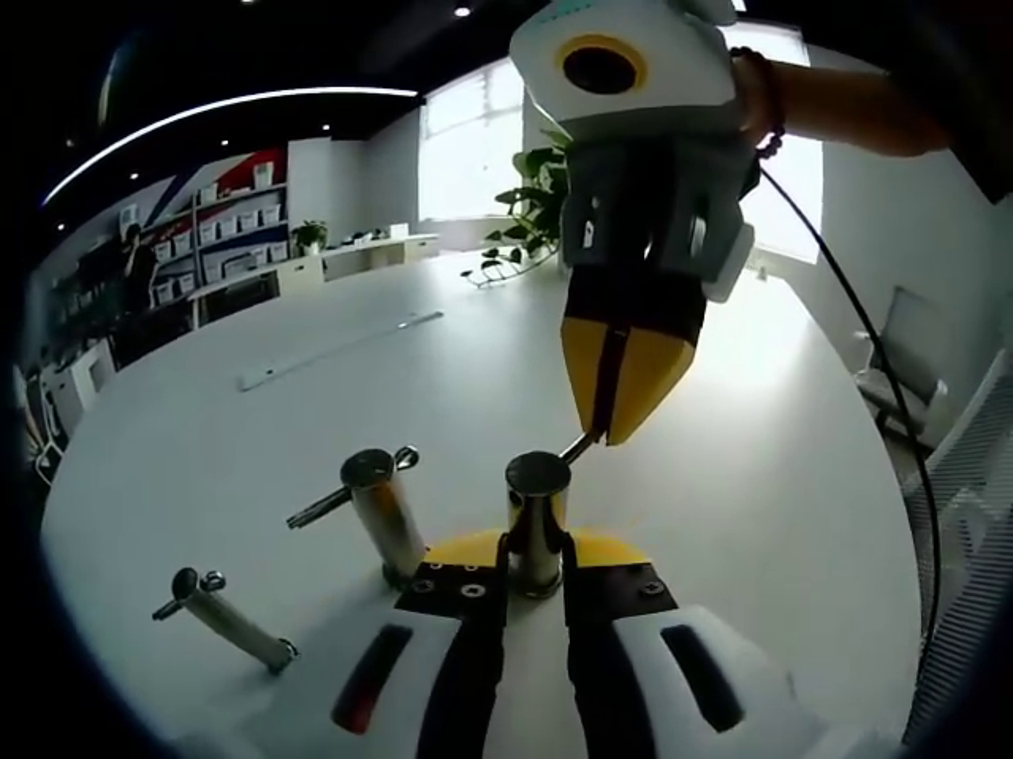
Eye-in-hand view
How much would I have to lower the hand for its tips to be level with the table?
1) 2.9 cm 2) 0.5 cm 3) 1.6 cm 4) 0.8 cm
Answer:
1
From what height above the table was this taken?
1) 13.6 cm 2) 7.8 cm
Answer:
1
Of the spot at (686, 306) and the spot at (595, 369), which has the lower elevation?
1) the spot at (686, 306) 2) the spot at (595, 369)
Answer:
2
